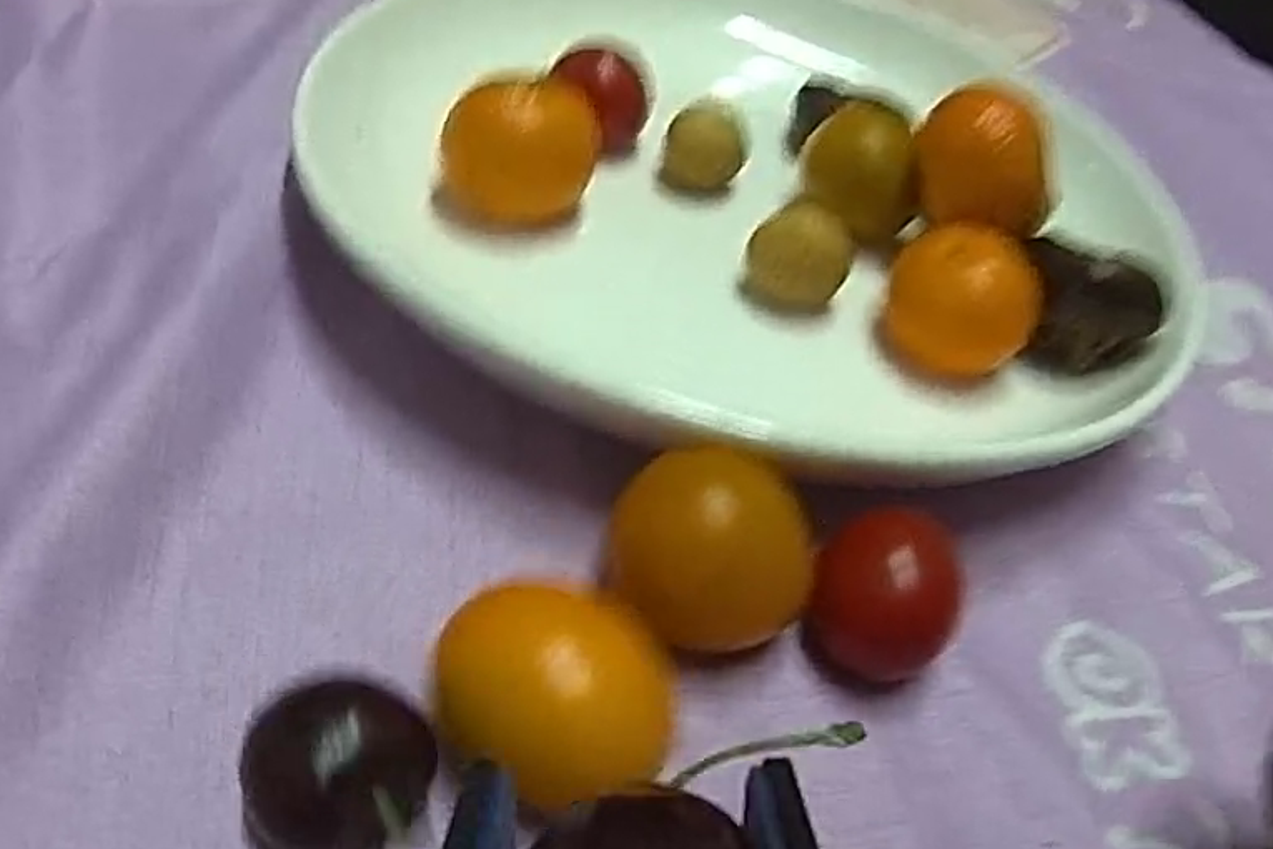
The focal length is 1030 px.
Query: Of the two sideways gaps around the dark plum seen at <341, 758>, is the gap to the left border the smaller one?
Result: yes
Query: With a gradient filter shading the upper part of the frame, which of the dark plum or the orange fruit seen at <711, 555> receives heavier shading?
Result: the orange fruit
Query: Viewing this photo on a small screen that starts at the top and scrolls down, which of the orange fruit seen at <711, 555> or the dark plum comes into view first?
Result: the orange fruit
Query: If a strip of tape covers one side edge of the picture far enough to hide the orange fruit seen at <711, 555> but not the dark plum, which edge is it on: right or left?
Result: right
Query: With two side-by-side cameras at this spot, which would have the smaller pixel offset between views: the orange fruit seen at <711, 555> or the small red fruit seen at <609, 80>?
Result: the small red fruit
